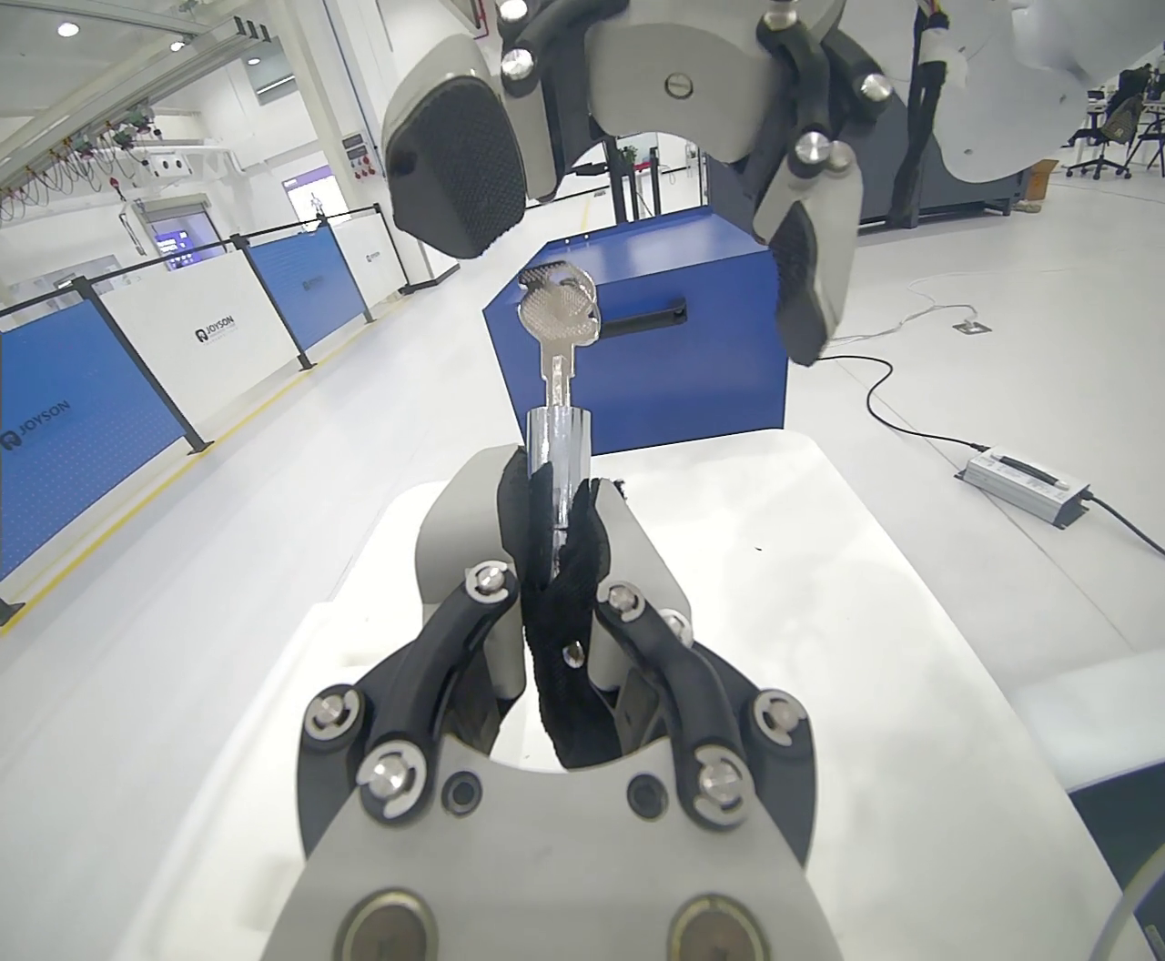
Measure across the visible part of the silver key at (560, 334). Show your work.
Actual size ~ 1.9 cm
Opposite edges: (536, 339), (600, 326)
Size in the image = sqrt((600 - 536)**2 + (339 - 326)**2) = 65 px
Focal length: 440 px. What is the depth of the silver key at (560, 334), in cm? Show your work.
Depth = focal length * actual size / size in the image = 440 * 1.9 / 65 = 12.9 cm
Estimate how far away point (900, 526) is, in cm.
114.0
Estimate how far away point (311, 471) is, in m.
2.260
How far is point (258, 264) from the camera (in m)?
3.593
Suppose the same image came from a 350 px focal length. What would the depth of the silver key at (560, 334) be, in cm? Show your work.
Depth = focal length * actual size / size in the image = 350 * 1.9 / 65 = 10.2 cm
